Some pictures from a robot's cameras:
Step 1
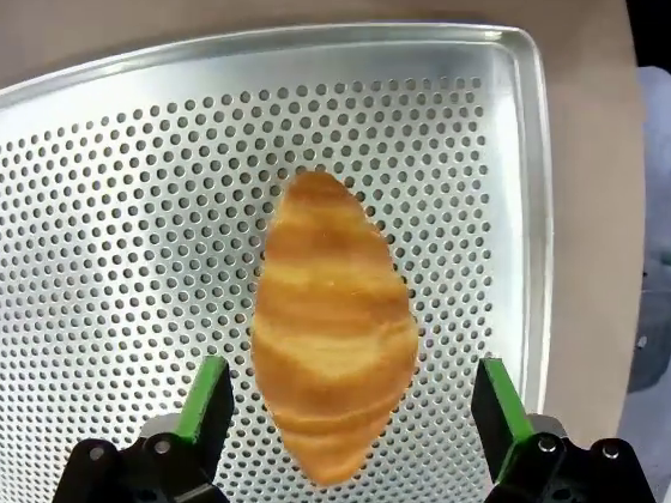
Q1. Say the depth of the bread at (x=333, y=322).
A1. Approx. 15.3 centimeters.

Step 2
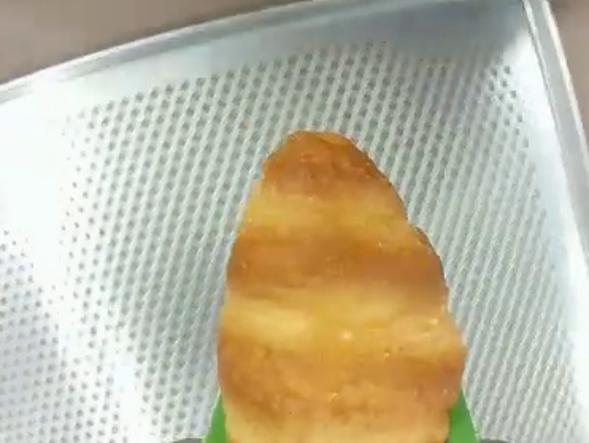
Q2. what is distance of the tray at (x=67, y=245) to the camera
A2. Approx. 28.8 centimeters.

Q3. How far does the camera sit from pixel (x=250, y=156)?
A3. Approx. 29.1 centimeters.

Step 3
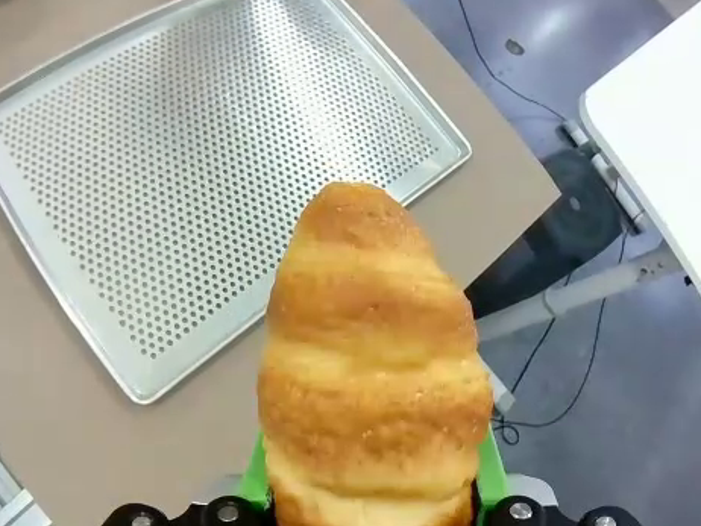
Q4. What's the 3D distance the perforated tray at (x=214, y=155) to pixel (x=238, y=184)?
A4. Approx. 3.5 centimeters.

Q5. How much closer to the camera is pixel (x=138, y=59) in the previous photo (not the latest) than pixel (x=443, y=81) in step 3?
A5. 30.2 centimeters.

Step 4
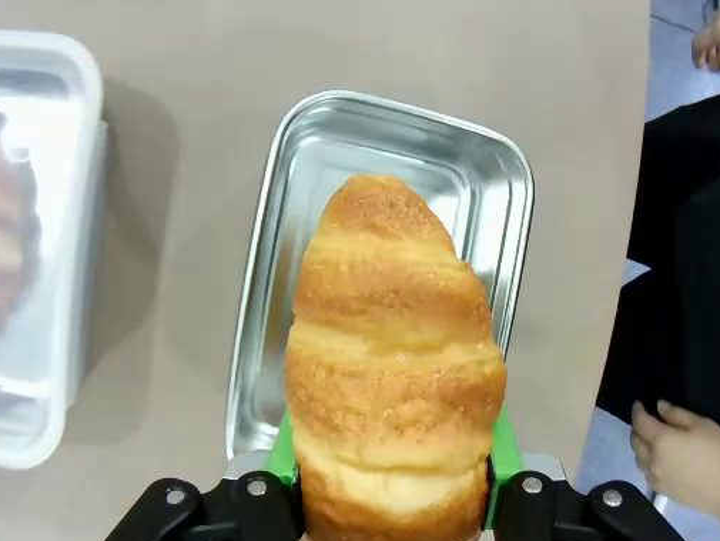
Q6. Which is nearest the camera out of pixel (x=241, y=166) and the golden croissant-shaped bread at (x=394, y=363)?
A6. The golden croissant-shaped bread at (x=394, y=363).

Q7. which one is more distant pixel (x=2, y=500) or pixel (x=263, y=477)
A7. Pixel (x=2, y=500).

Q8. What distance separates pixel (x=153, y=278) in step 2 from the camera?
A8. Approx. 29.0 centimeters.

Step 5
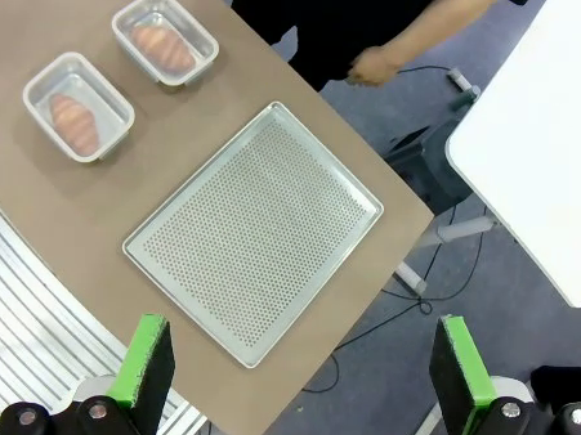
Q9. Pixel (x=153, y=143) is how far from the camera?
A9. Approx. 80.4 centimeters.

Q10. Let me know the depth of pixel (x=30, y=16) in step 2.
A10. Approx. 28.5 centimeters.

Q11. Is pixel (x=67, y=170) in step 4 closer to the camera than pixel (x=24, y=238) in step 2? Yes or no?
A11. Yes.

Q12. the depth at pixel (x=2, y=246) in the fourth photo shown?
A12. Approx. 21.8 centimeters.

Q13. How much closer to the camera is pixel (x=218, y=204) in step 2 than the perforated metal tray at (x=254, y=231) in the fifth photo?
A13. 54.0 centimeters.

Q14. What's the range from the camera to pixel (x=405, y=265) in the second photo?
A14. Approx. 10.8 centimeters.

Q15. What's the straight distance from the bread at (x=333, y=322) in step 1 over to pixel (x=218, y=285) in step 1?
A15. Approx. 6.6 centimeters.

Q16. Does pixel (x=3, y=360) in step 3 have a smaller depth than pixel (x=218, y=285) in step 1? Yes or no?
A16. No.

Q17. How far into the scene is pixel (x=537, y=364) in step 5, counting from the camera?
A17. Approx. 202.9 centimeters.

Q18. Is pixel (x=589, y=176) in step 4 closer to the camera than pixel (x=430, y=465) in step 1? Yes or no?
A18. No.

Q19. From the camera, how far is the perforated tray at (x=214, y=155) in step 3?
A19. Approx. 46.8 centimeters.

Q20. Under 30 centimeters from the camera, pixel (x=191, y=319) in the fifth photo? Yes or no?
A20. No.

